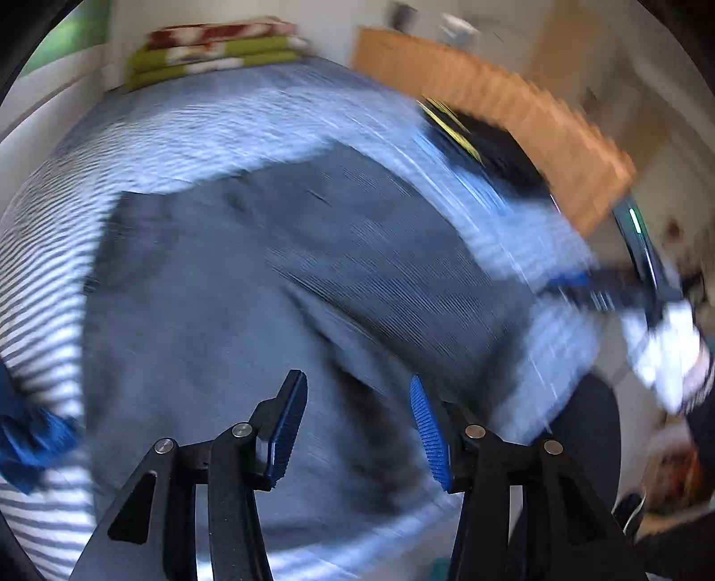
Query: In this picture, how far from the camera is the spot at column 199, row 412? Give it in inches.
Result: Seen from the camera, the spot at column 199, row 412 lies at a depth of 7.1 inches.
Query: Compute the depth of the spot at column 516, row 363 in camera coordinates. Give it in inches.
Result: The distance between the lens and the spot at column 516, row 363 is 10.6 inches.
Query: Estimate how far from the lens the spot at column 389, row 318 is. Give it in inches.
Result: The camera's distance to the spot at column 389, row 318 comes out to 10.1 inches.
